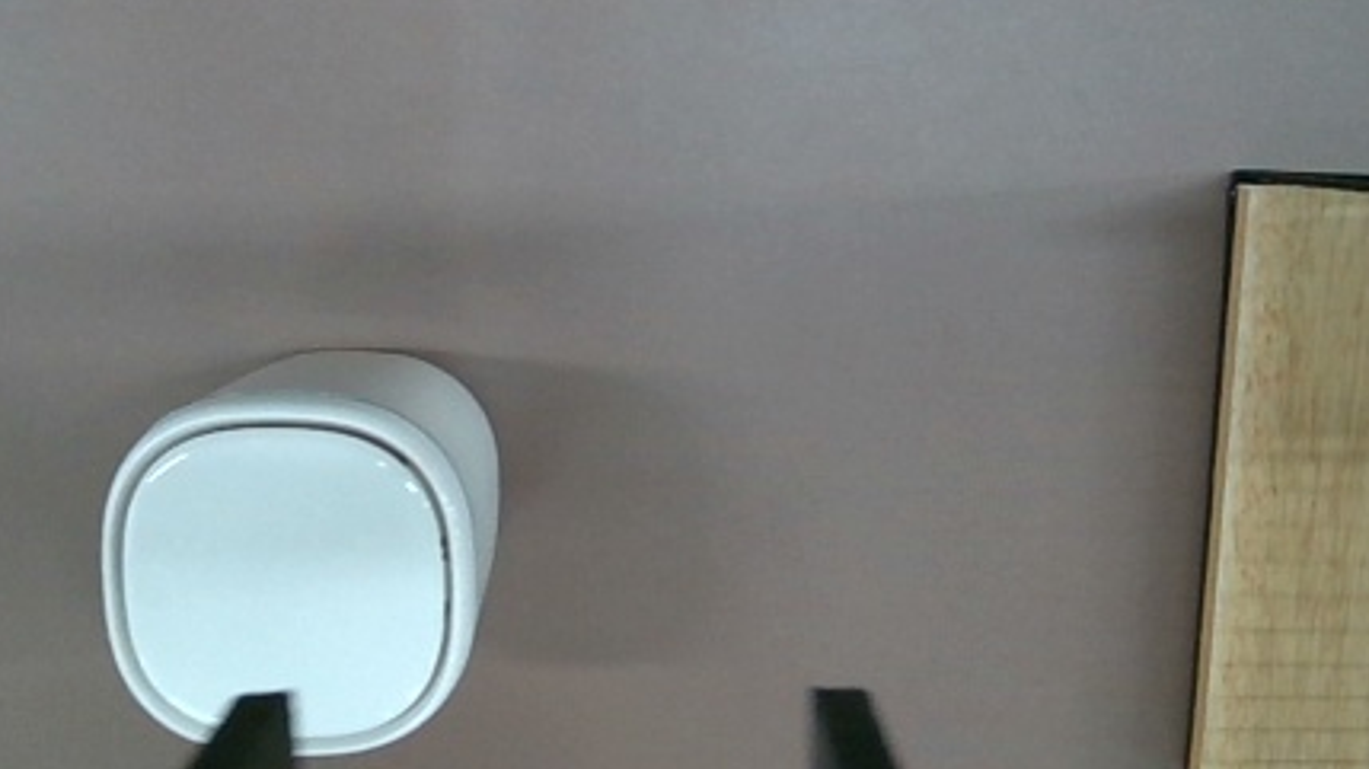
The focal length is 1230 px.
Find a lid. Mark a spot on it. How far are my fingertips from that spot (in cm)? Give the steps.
Where the fingertips would meet: pixel (562, 708), depth ≈ 15.5 cm
Lid: pixel (282, 553), depth ≈ 43.6 cm
Forward = object depth - fingertip depth = 43.6 - 15.5 = 28.1 cm
Right of the fingertips ≈ -11.7 cm
Down from the fingertips ≈ 4.2 cm
Total distance = √(forward² + right² + down²) = √(28.1² + (-11.7)² + 4.2²) = 30.7 cm
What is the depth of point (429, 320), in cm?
56.5
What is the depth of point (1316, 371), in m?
0.545
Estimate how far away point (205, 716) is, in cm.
44.3
